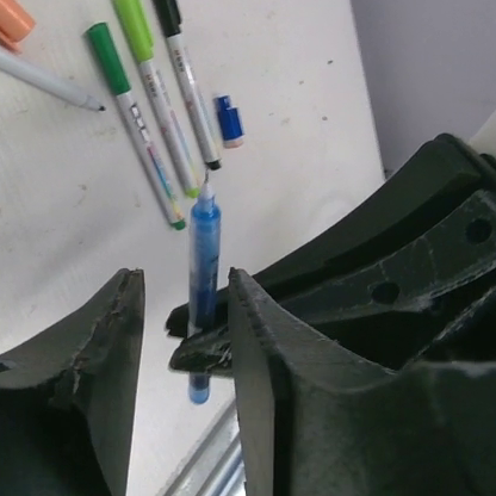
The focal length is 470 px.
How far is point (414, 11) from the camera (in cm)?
53.9
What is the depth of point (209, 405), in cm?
36.2
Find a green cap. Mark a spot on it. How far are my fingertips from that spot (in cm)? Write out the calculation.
Where the fingertips would meet: pixel (185, 278), depth ~ 14.9 cm
Green cap: pixel (98, 32), depth ~ 27.0 cm
Forward = object depth - fingertip depth = 27.0 - 14.9 = 12.1 cm
Right of the fingertips ~ -5.1 cm
Down from the fingertips ~ -12.8 cm
Total distance = sqrt(forward**2 + right**2 + down**2) = sqrt(12.1**2 + (-5.1)**2 + (-12.8)**2) = 18.3 cm
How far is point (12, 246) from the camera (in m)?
0.24
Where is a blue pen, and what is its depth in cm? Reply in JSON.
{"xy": [204, 216], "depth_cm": 13.6}
